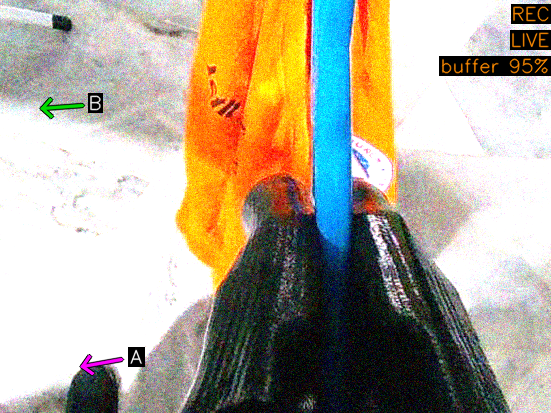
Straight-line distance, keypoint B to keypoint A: 17.6 inches.
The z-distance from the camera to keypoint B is 30.2 inches.
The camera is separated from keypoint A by 25.1 inches.
